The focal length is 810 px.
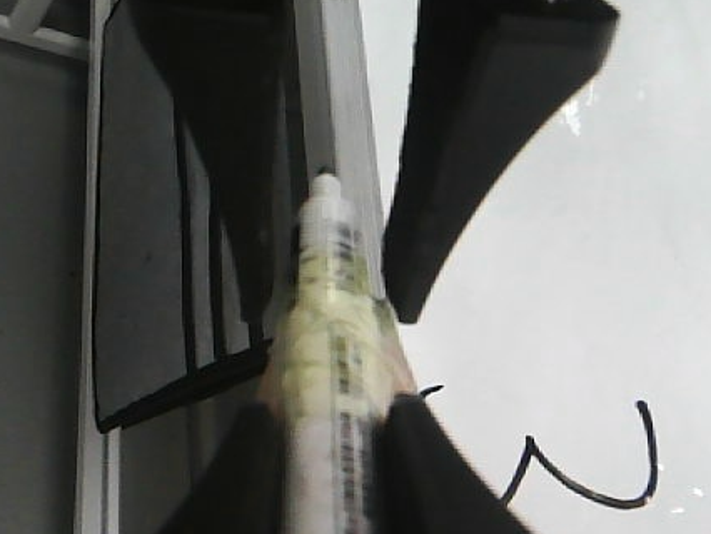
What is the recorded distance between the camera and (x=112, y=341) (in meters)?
0.641

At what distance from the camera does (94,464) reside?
0.656 metres

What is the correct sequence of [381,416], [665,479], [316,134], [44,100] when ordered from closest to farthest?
[381,416], [665,479], [316,134], [44,100]

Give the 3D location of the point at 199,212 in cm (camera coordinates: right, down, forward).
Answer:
(-10.4, -3.6, 54.2)

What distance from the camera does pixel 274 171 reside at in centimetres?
13.7

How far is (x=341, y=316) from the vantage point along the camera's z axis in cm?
12.9

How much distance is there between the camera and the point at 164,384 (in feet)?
1.810

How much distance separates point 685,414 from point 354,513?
0.235 metres

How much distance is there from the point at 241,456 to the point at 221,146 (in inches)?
2.22

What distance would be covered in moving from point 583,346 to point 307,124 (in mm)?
178

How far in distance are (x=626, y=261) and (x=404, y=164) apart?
0.609ft

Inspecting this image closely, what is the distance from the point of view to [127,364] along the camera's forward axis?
0.609 metres

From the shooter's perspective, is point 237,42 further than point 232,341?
No

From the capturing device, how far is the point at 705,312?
306 mm

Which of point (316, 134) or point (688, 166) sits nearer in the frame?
point (688, 166)

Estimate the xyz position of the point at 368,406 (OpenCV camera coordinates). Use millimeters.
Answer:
(2, 19, 112)

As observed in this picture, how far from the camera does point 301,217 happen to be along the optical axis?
160mm

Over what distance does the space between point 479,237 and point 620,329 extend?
0.066 metres

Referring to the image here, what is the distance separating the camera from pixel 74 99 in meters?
1.203

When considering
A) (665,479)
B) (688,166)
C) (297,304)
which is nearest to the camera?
(297,304)

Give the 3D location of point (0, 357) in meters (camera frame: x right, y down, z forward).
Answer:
(-0.454, 0.116, 1.044)

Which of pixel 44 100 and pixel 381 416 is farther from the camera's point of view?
pixel 44 100

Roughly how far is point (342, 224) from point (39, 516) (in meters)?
0.992
